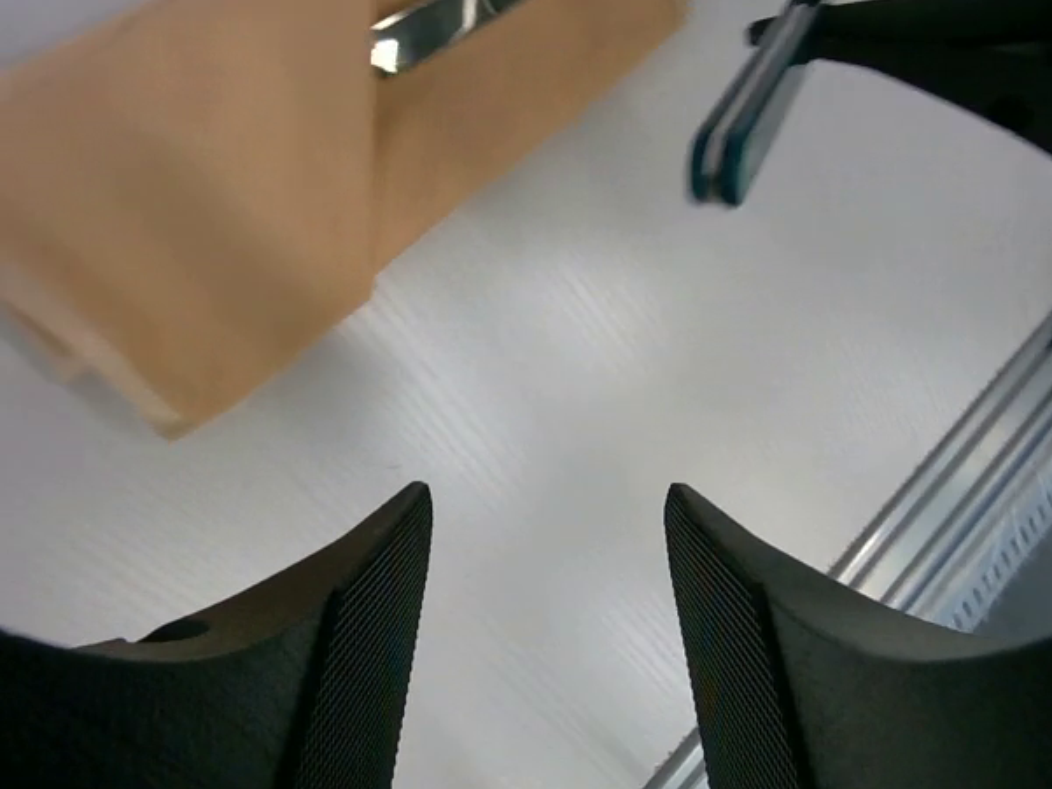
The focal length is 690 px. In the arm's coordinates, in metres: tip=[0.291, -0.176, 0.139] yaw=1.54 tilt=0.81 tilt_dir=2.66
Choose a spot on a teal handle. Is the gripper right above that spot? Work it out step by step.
Teal handle: pixel (743, 125)
Spot straight below the gripper: (408, 414)
Error right in the image ~ 0.031 m
Error up in the image ~ 0.076 m
Image right, in the arm's axes = (cos(yaw), sin(yaw)) = (cos(1.54), sin(1.54)) = (0.031, 1.000)
Image up, in the arm's axes = (-sin(yaw), cos(yaw)) = (-1.000, 0.031)
Move = error right * image right + error up * image up = 0.031 * (0.031, 1.000) + 0.076 * (-1.000, 0.031) = (-0.075, 0.033) m
Goal = tip + move = (0.291, -0.176) + (-0.075, 0.033) = (0.216, -0.143) m
Length of the move = sqrt((-0.075)**2 + 0.033**2) = 0.082 m
Lined up (within 0.02 m)? 0.082 >= 0.02, so no
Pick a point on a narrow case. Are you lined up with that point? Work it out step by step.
Narrow case: pixel (228, 203)
Spot straight below the gripper: (408, 414)
Error right in the image ~ -0.057 m
Error up in the image ~ 0.072 m
Image right, in the arm's axes = (cos(yaw), sin(yaw)) = (cos(1.54), sin(1.54)) = (0.031, 1.000)
Image up, in the arm's axes = (-sin(yaw), cos(yaw)) = (-1.000, 0.031)
Move = error right * image right + error up * image up = -0.057 * (0.031, 1.000) + 0.072 * (-1.000, 0.031) = (-0.074, -0.055) m
Goal = tip + move = (0.291, -0.176) + (-0.074, -0.055) = (0.217, -0.231) m
Length of the move = sqrt((-0.074)**2 + (-0.055)**2) = 0.092 m
Lined up (within 0.02 m)? 0.092 >= 0.02, so no
